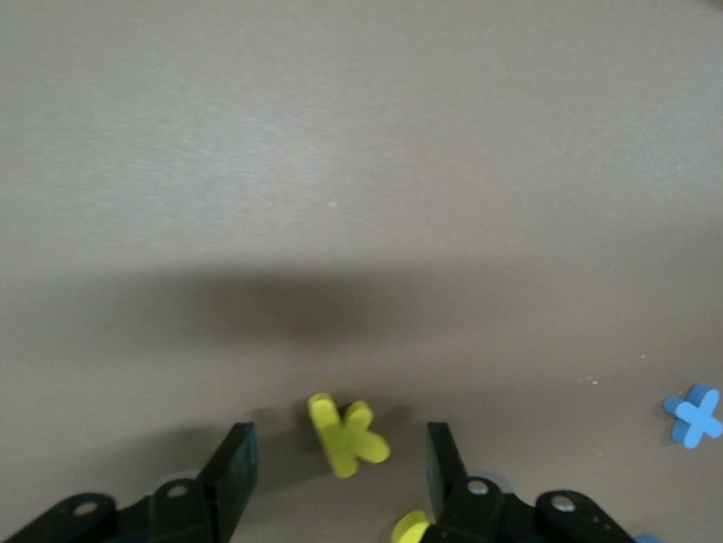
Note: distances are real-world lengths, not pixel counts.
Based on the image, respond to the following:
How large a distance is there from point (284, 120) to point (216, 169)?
3.0cm

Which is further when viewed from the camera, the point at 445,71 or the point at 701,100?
the point at 701,100

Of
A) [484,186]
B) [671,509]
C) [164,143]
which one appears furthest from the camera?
[671,509]

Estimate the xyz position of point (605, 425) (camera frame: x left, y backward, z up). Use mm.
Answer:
(-113, -205, -71)

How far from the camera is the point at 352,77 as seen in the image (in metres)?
0.167

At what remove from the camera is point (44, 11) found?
14.6 cm

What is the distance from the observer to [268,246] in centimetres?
16.7

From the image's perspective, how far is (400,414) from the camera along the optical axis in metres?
0.184

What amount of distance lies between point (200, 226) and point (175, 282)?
2.2cm

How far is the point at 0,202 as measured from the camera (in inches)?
5.83

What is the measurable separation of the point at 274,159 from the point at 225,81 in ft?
0.102

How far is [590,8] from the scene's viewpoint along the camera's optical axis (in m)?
0.184

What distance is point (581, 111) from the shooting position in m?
0.187

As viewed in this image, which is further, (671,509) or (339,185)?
(671,509)

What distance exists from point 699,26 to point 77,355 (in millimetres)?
286

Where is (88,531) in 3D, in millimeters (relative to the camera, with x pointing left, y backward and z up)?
(60, -99, -57)

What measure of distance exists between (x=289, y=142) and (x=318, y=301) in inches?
2.35

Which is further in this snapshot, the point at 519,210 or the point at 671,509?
the point at 671,509

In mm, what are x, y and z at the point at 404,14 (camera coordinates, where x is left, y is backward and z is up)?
(-16, -169, 97)

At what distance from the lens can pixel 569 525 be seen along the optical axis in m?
0.096

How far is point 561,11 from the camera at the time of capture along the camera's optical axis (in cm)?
18.1

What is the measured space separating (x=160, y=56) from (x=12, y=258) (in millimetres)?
84

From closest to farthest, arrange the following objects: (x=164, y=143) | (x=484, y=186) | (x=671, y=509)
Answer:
(x=164, y=143), (x=484, y=186), (x=671, y=509)
